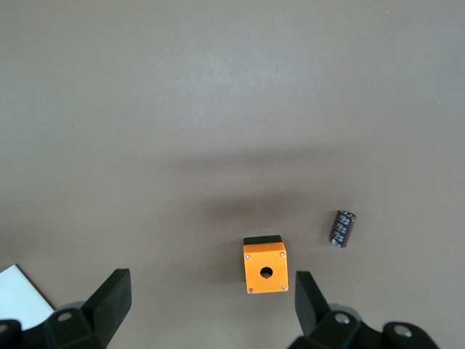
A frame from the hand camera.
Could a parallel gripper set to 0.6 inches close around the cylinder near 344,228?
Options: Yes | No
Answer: No
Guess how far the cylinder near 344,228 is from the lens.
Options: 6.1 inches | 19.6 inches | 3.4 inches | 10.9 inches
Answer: 19.6 inches
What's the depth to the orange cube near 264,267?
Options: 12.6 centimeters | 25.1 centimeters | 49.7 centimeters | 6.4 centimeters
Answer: 49.7 centimeters
